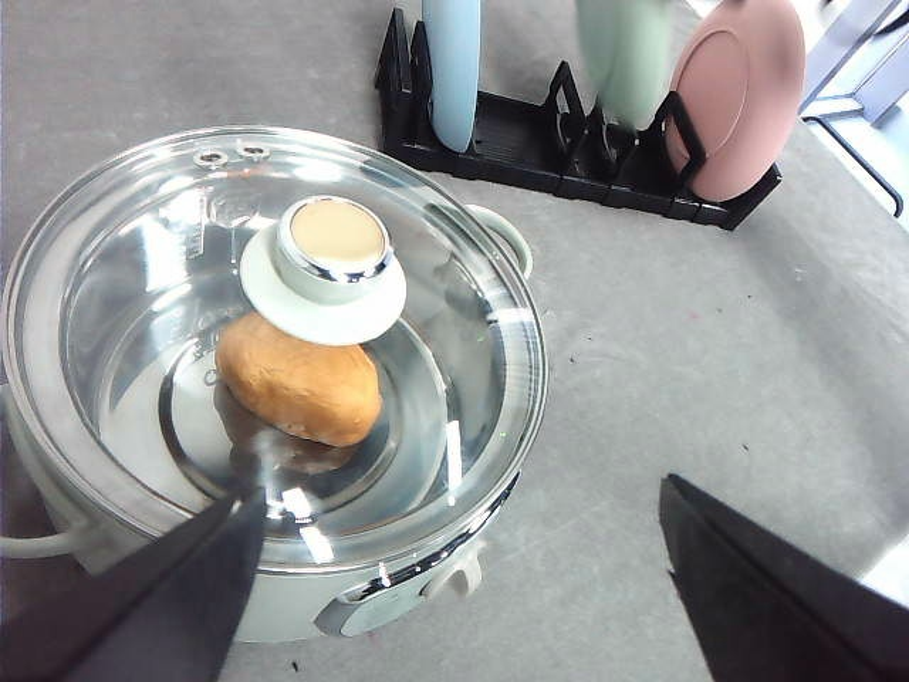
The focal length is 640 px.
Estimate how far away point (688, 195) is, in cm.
69.3
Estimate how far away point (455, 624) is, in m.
0.391
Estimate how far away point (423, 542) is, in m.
0.269
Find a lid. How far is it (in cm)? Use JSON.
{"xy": [124, 290], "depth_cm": 33.1}
